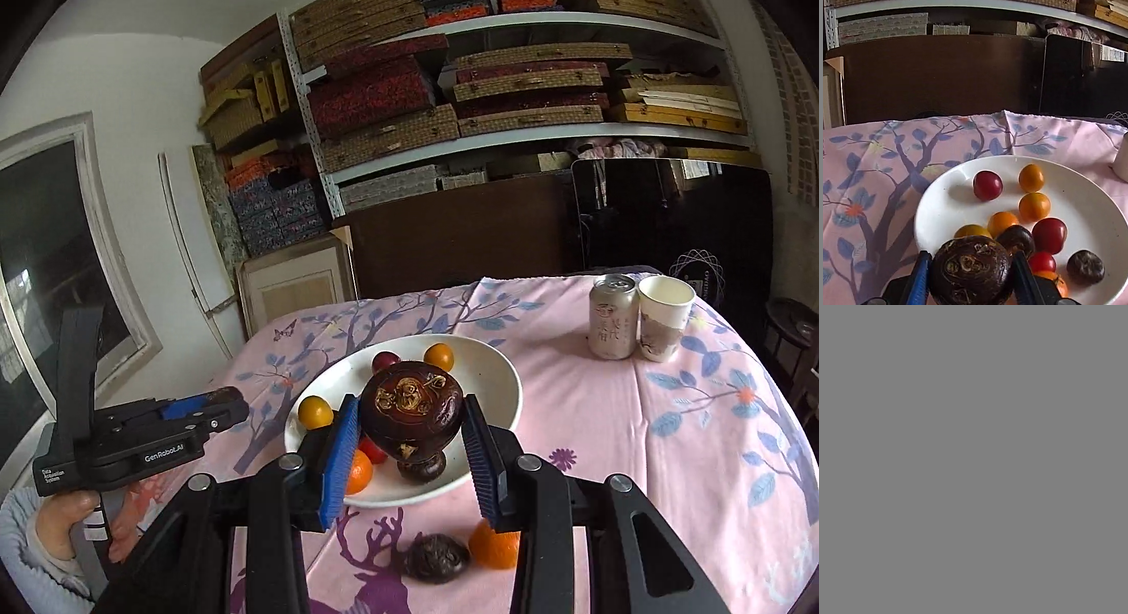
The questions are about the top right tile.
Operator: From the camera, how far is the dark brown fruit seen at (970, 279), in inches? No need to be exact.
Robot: 4 inches.
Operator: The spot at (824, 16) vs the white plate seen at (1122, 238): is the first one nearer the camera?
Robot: No.
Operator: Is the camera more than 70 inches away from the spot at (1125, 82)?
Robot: No.
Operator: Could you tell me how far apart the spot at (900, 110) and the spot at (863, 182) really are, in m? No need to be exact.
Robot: 0.76 metres.
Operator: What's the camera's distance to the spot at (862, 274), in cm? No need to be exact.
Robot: 22 centimetres.
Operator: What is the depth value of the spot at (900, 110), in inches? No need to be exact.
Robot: 41 inches.
